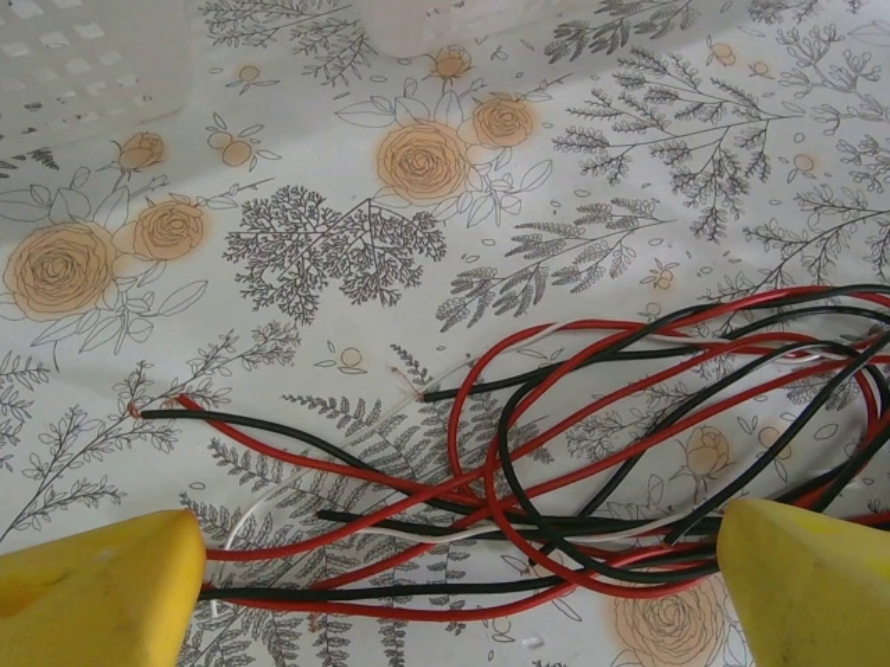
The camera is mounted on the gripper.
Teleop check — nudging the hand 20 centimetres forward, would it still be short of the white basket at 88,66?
nope
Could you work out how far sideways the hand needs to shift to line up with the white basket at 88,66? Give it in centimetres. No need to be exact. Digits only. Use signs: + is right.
-12
